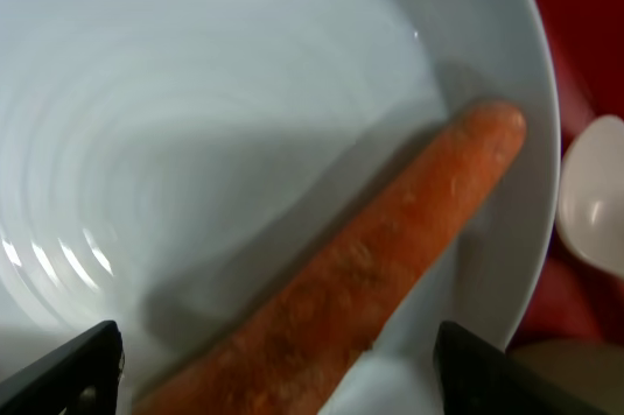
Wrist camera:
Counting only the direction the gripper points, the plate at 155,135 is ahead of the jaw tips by 2.6 cm.
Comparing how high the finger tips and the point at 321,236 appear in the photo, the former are lower.
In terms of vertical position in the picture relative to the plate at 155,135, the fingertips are further down.
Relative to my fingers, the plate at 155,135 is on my left.
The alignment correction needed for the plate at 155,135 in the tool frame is 3.2 cm left and 4.5 cm up.
